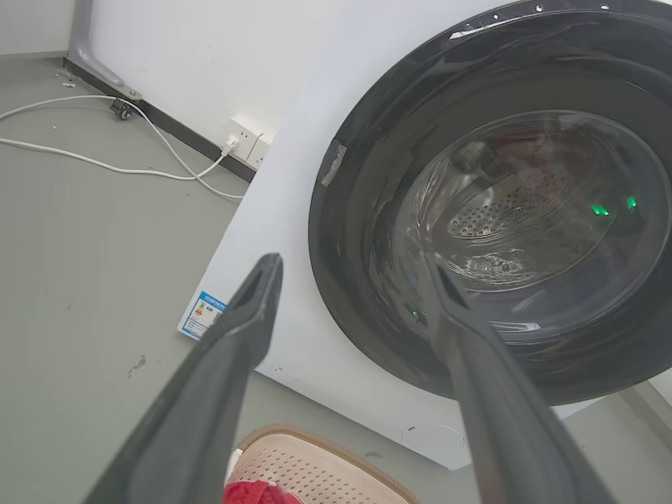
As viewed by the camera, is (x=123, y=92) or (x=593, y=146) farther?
(x=123, y=92)

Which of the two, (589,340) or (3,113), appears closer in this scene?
(589,340)

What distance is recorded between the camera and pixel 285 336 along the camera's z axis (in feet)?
1.838

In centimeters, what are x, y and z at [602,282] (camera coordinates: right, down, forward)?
(33.9, 3.9, 41.4)

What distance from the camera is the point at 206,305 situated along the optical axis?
0.556 m

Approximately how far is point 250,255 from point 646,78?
0.469 meters

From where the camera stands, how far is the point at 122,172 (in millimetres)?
864

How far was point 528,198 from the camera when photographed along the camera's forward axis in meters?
0.416

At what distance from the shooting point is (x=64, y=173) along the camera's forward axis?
0.769 meters

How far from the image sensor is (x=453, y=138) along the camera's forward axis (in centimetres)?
34.1

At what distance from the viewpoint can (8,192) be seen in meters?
0.666

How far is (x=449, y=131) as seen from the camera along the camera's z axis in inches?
13.15

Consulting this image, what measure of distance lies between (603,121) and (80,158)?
100.8cm

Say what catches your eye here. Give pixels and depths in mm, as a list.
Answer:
- socket [245, 138]: 1031 mm

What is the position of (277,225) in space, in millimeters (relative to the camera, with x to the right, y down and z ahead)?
(-75, -34, 444)

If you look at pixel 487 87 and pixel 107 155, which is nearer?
pixel 487 87

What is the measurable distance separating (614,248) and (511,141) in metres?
0.195

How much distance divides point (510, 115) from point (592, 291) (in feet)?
0.876
